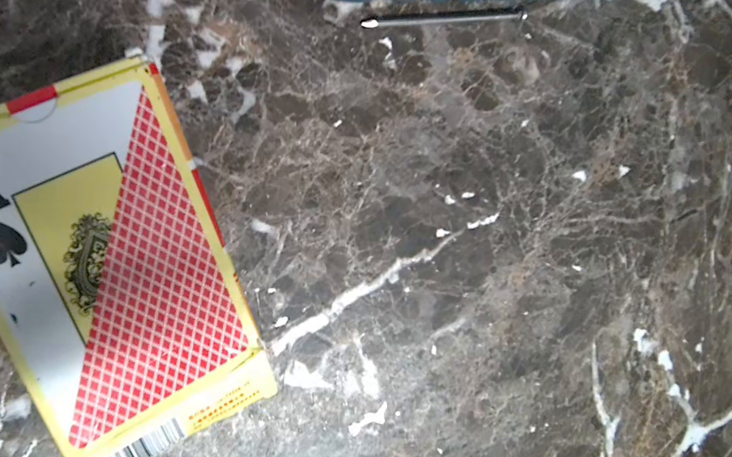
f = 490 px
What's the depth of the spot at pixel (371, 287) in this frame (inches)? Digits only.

7.8

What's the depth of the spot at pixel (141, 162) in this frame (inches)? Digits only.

5.2

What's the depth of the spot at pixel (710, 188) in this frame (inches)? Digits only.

11.9

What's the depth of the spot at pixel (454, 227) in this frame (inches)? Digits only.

8.5

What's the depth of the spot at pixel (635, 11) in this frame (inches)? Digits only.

10.3

